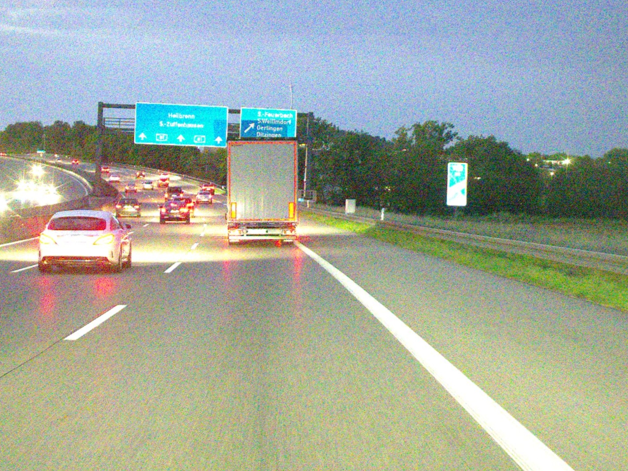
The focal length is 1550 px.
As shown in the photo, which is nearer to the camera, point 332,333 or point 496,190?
point 332,333

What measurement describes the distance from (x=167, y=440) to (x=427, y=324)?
33.8 ft

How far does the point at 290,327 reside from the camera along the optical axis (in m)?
19.8

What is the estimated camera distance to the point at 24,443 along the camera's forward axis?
1001 cm

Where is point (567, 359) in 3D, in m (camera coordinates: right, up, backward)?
(2.59, -1.26, -15.82)

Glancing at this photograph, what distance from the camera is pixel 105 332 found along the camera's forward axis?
19.0 m

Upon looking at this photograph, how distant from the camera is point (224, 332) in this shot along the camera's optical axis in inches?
747

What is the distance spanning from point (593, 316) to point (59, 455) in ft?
45.6

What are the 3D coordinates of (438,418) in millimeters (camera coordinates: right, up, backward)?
(912, -1328, -11310)

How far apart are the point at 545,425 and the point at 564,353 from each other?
18.3 ft

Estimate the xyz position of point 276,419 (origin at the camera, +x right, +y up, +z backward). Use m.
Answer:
(-0.28, -1.33, -11.27)

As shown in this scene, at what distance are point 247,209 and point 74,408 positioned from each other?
4241cm

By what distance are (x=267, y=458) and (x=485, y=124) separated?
46.2 metres

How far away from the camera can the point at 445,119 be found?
55.1 meters

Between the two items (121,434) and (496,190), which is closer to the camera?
(121,434)

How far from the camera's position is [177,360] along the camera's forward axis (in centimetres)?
1549

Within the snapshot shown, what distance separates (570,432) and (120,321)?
11.0 m

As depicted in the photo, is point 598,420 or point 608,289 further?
point 608,289

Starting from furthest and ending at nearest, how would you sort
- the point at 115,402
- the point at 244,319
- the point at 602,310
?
1. the point at 602,310
2. the point at 244,319
3. the point at 115,402

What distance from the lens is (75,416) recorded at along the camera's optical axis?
445 inches

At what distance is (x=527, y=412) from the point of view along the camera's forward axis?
11.8m

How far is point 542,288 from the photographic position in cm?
2910

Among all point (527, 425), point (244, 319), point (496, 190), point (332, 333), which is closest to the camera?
point (527, 425)
